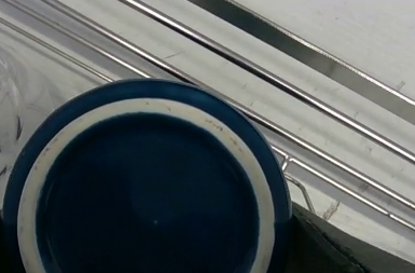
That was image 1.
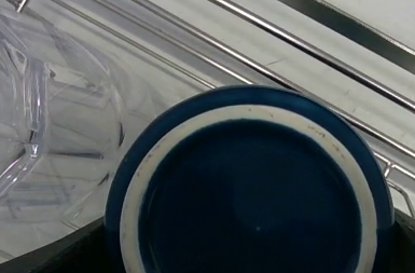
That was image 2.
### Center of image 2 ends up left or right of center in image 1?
left

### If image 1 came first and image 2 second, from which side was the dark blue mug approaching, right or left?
left

